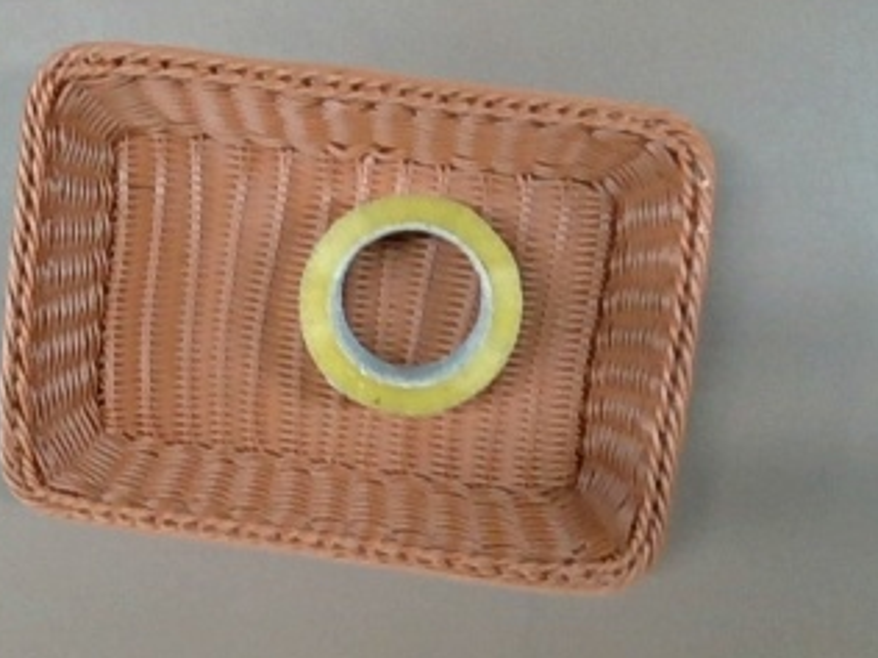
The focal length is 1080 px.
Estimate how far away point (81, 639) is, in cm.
63.2
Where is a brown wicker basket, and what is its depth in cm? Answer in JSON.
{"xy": [168, 403], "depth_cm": 61.0}
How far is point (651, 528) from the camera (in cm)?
54.1
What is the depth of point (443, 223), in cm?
53.6
